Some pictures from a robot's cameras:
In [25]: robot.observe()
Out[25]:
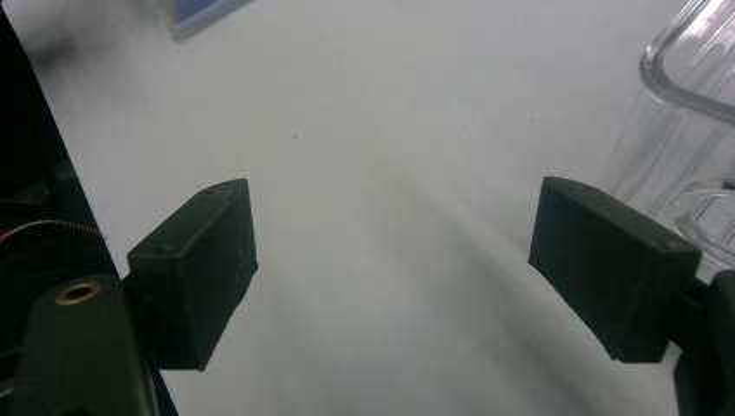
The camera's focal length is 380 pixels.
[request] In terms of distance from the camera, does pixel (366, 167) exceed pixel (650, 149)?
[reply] Yes.
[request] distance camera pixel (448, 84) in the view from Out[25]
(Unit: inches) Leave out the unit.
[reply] 7.0
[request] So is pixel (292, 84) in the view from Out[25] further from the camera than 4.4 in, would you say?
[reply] Yes.
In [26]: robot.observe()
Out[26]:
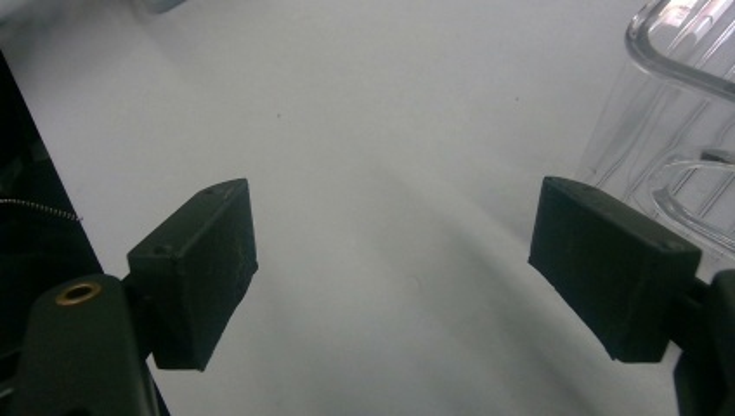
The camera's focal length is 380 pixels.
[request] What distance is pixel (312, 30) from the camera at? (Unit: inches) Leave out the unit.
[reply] 8.2
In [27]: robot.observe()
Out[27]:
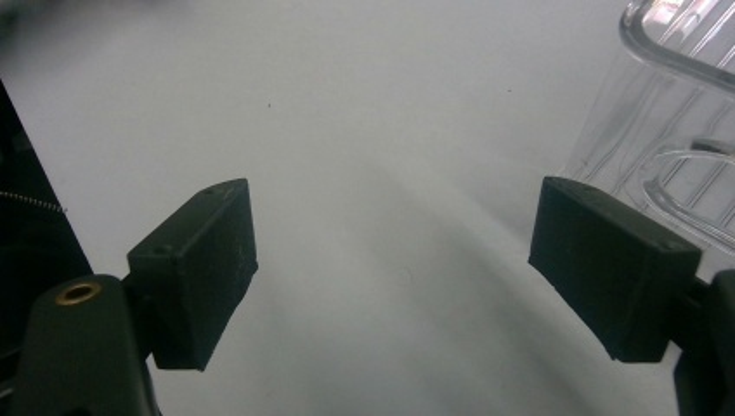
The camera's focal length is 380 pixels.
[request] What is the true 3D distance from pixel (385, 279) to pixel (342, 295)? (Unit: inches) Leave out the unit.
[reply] 0.7
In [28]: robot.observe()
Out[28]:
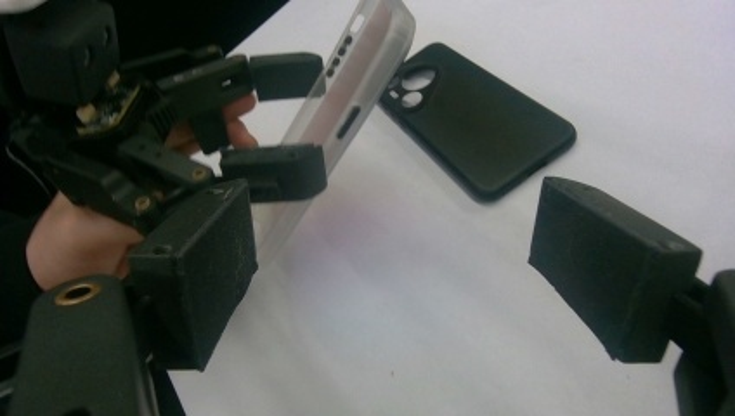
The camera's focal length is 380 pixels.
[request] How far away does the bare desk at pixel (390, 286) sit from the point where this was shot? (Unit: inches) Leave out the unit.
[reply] 9.3
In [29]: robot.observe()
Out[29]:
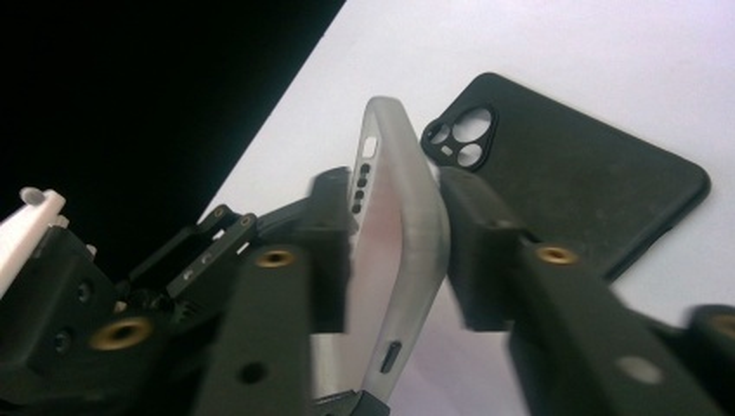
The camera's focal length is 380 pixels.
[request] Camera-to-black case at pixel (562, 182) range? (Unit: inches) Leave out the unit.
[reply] 8.2
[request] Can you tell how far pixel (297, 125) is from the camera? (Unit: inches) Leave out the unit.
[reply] 17.5
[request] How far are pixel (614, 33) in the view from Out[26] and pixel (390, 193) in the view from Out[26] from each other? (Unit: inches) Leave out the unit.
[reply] 4.5
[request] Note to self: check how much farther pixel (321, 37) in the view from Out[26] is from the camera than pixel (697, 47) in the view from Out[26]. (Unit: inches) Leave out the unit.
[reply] 2.5
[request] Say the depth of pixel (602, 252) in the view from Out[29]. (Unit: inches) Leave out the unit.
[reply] 7.2
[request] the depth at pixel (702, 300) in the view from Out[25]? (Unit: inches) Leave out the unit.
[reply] 2.6
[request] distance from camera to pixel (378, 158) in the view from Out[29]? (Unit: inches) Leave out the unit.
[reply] 4.4
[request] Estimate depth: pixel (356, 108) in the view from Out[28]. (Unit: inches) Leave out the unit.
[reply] 5.8
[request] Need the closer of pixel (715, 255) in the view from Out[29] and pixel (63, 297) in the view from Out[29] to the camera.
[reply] pixel (63, 297) in the view from Out[29]
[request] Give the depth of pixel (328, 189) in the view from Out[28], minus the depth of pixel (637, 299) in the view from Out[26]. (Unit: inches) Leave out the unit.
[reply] 9.1
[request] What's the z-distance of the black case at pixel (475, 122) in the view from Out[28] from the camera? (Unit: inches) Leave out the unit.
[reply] 10.5
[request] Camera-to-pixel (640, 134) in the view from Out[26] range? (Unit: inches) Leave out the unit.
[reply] 5.3
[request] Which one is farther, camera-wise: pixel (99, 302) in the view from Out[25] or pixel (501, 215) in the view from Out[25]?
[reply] pixel (501, 215) in the view from Out[25]
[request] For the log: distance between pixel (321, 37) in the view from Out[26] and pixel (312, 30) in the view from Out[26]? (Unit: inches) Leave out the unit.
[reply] 0.4
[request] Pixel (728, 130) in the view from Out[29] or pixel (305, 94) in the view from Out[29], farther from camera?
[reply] pixel (305, 94) in the view from Out[29]
